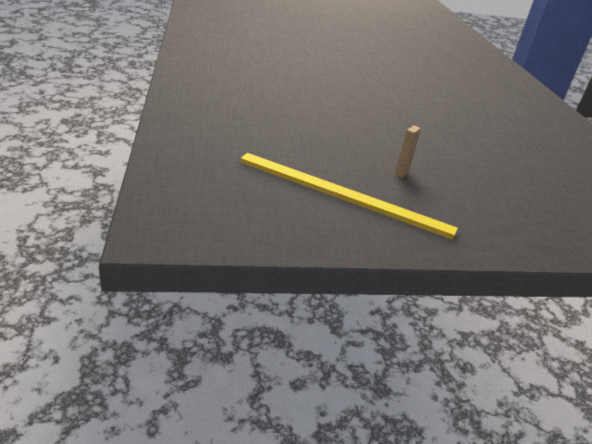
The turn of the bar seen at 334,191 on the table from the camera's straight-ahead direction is 69 degrees.
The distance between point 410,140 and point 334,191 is 10 centimetres.
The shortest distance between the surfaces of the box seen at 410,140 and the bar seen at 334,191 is 7 centimetres.
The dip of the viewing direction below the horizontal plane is 35 degrees.
